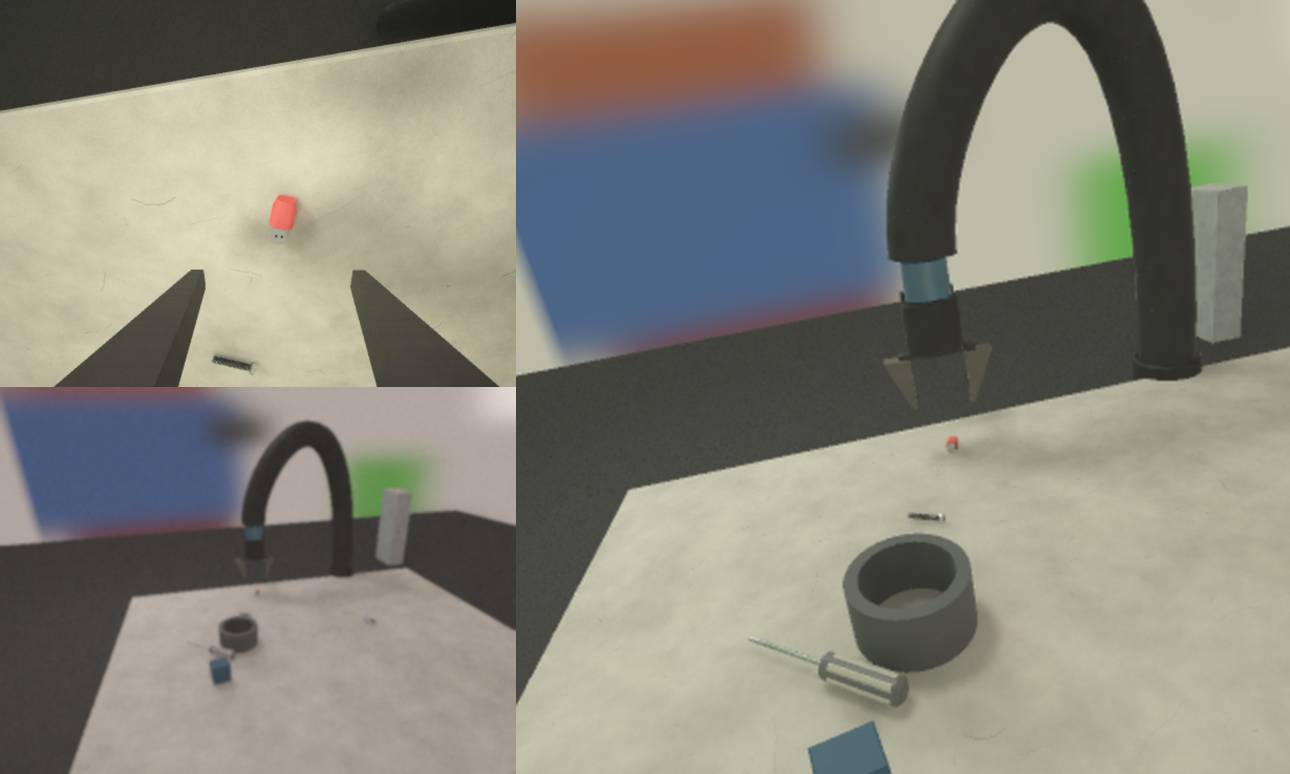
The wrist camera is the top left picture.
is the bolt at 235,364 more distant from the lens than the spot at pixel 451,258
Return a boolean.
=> true
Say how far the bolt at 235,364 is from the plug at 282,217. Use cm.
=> about 15.2 cm
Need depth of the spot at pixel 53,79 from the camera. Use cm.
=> about 94.5 cm
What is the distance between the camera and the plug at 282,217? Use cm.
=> about 16.4 cm
